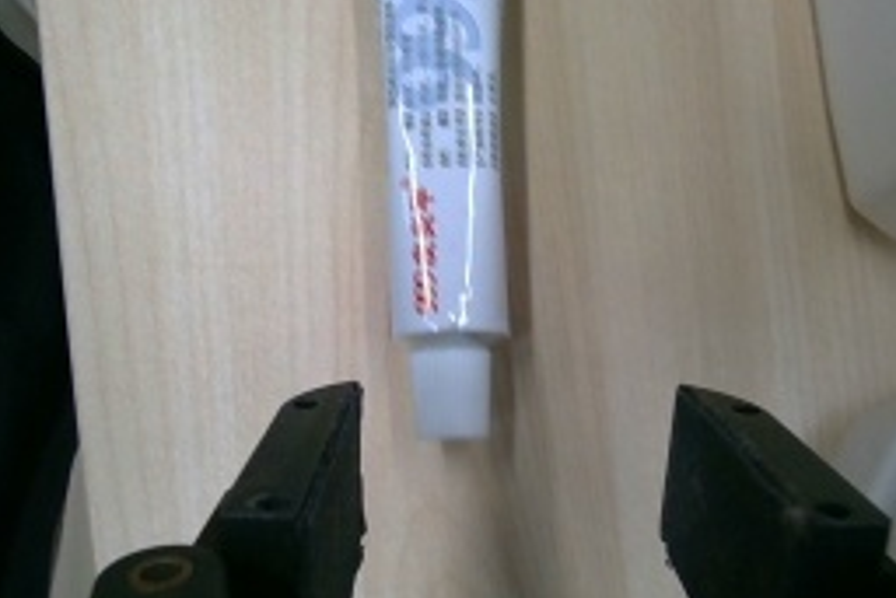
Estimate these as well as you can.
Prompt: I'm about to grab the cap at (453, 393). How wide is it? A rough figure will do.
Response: Probably around 13 millimeters.

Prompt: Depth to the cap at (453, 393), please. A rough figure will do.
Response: Close to 134 millimeters.

